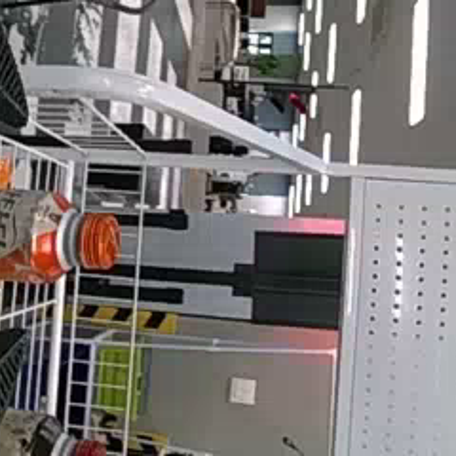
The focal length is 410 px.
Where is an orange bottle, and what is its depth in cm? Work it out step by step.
Location: (6, 234)
Edges: (13, 280), (17, 191)
Span in the image = √((17 − 13)² + (280 − 191)²) = 89 px
Real span ≈ 6.0 cm
Distance from the camera = focal length × real span / span in the image = 410 × 6.0 / 89 = 27.6 cm
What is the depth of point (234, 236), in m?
2.16
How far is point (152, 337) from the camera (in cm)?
217.0
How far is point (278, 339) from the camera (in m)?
2.11
